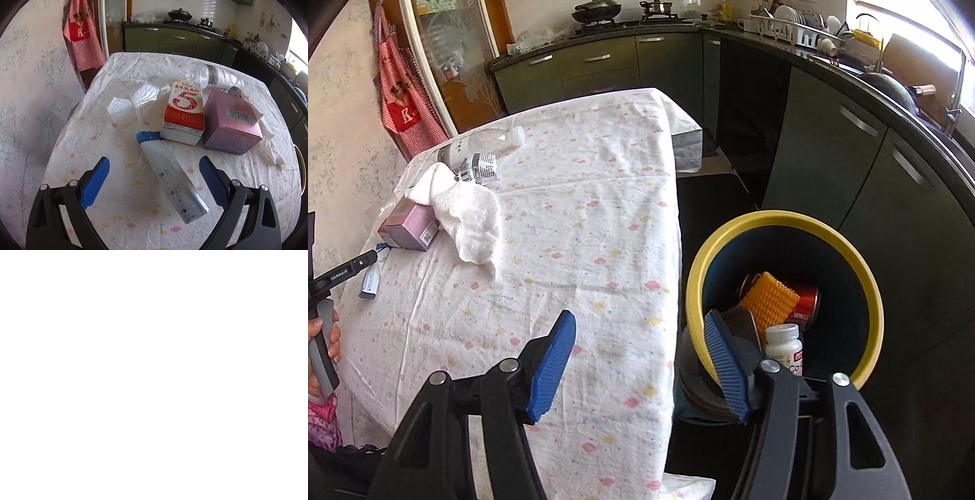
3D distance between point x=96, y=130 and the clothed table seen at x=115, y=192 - 0.10 m.
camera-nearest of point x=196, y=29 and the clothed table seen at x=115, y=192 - The clothed table seen at x=115, y=192.
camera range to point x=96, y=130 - 0.17 m.
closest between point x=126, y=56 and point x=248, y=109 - Point x=248, y=109.
